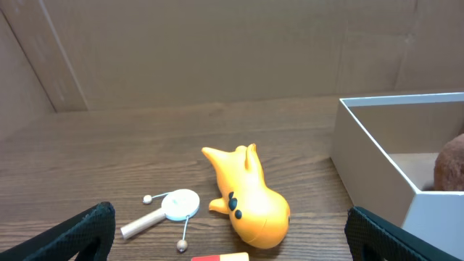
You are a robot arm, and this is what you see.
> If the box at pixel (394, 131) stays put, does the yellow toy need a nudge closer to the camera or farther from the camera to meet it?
Farther.
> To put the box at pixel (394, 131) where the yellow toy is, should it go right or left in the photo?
Left.
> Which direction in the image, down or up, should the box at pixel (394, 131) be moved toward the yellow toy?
Down.
